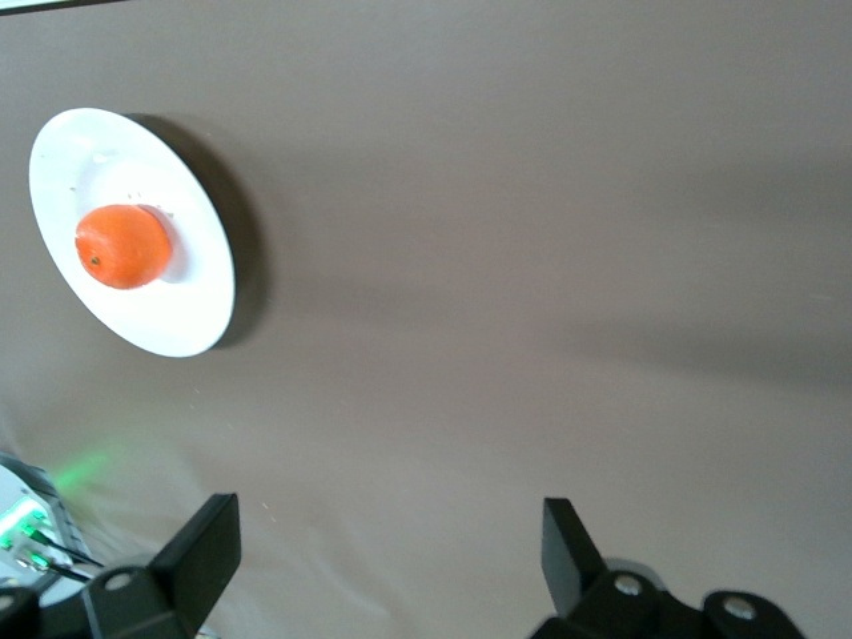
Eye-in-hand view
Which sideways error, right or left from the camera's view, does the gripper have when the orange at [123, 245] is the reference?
Right
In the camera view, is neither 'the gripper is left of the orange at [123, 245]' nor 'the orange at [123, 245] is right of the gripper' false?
No
